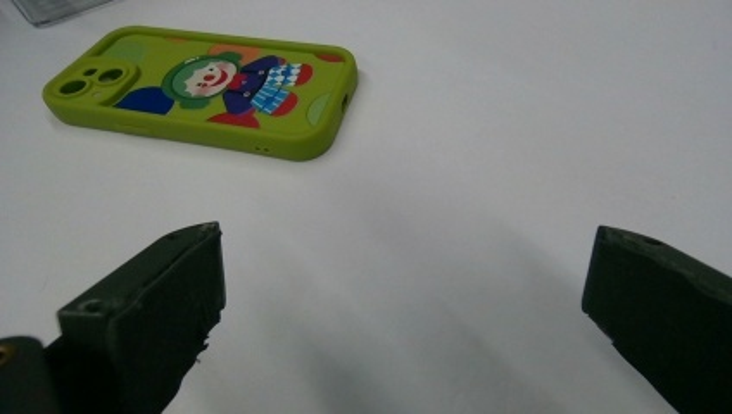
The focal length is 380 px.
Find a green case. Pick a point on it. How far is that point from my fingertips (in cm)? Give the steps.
Where the fingertips would meet: at (395, 228), depth ≈ 11.2 cm
Green case: at (242, 94), depth ≈ 18.6 cm
Forward = object depth − fingertip depth = 18.6 − 11.2 = 7.4 cm
Right of the fingertips ≈ -7.0 cm
Down from the fingertips ≈ -6.3 cm
Distance = √(forward² + right² + down²) = √(7.4² + (-7.0)² + (-6.3)²) = 12.0 cm
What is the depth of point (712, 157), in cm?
16.6
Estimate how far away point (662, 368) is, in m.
0.068
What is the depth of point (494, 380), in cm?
11.7
